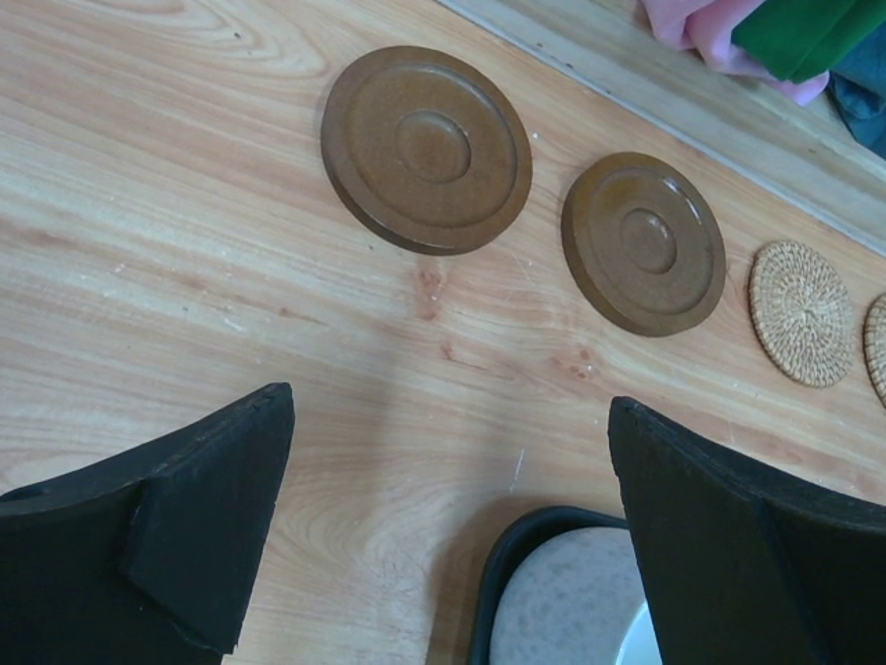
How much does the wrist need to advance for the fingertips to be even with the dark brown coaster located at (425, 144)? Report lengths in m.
0.166 meters.
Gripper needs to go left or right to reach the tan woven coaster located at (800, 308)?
Right.
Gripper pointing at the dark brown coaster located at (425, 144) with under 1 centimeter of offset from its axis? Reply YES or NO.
NO.
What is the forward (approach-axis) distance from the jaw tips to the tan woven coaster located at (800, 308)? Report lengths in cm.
16.4 centimeters.
